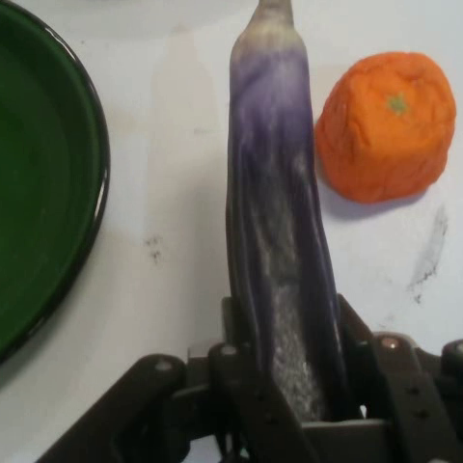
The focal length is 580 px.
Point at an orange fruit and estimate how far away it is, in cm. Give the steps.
Pixel: (387, 125)
Opposite edges: (385, 52), (385, 203)
Size in the image = 203 - 52 = 151 px
True size ≈ 7.0 cm
Depth = focal length * true size / size in the image = 580 * 7.0 / 151 = 26.9 cm
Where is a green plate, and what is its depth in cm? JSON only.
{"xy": [15, 318], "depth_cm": 25.6}
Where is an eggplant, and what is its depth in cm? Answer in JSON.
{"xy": [280, 231], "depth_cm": 17.6}
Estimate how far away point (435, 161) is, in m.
0.262
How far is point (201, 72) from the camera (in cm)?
32.0
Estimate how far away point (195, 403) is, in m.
0.132
